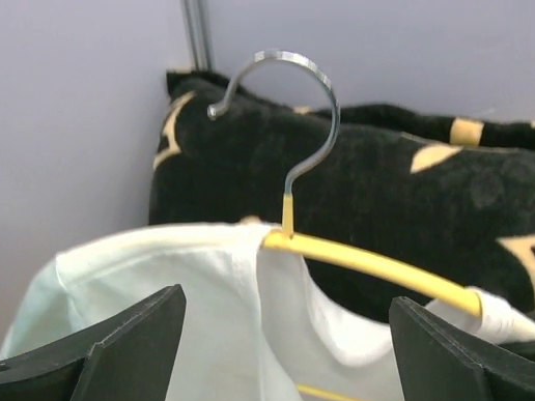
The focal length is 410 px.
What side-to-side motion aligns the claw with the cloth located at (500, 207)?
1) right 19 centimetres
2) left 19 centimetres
1) right 19 centimetres
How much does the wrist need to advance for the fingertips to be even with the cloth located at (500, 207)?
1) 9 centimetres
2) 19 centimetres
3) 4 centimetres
2) 19 centimetres
